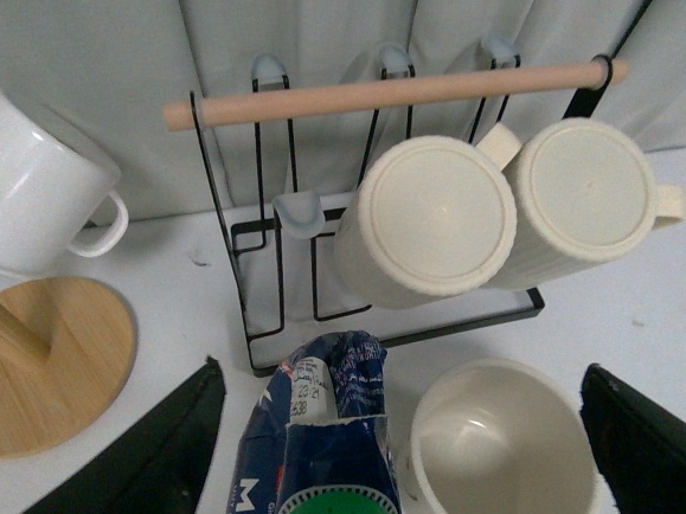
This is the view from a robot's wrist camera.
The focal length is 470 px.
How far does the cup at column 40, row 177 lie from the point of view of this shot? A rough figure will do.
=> About 21cm
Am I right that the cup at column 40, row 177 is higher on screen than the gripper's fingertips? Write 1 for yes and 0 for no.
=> 1
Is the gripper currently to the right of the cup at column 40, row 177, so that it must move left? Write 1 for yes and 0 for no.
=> 1
